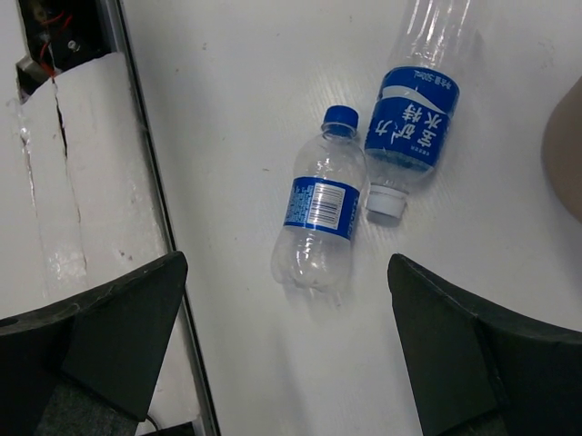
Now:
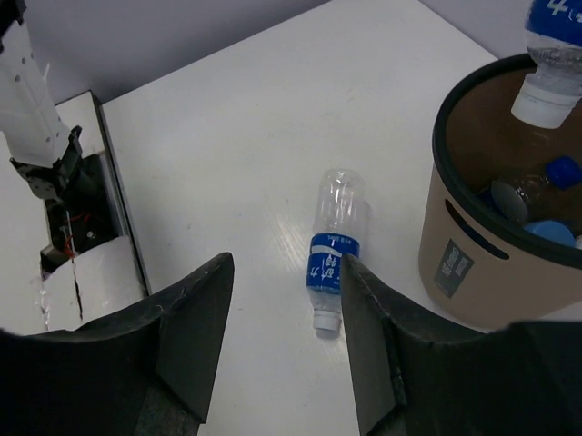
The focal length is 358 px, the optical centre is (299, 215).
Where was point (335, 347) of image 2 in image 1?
[390, 238]
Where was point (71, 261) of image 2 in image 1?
[51, 81]
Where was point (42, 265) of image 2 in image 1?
[20, 84]
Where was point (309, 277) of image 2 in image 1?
[372, 135]
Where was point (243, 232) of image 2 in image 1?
[279, 61]
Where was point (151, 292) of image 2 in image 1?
[151, 134]
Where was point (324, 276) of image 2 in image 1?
[396, 136]
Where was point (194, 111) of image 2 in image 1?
out of view
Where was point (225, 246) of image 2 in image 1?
[253, 79]
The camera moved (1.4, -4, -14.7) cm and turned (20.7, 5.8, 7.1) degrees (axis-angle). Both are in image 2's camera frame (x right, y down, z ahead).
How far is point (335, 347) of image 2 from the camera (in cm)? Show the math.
Same point in image 1: (390, 238)
Lens distortion: small
Without the rotation = (390, 238) rotated by (-20.7, -5.8, -7.1) degrees = (369, 364)
Parallax in x = 369 − 335 = 34 px
Pixels from centre = 369 − 299 = 70 px
Depth = (focal length × move right − pixels from centre × move ahead) / parallax = (358 × 1.4 − 70 × (-14.7)) / 34 = (501.2 − (-1029)) / 34 = 1530.2 / 34 = 45.0 cm
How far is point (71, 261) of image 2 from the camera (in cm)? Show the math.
Same point in image 1: (51, 81)
Lens distortion: small
Without the rotation = (51, 81) rotated by (-20.7, -5.8, -7.1) degrees = (1, 245)
Parallax in x = 1 − 71 = -70 px
Pixels from centre = 1 − 299 = -298 px
Depth = (focal length × move right − pixels from centre × move ahead) / parallax = (358 × 1.4 − (-298) × (-14.7)) / (-70) = (501.2 − 4380.6) / (-70) = -3879.4 / (-70) = 55.4 cm
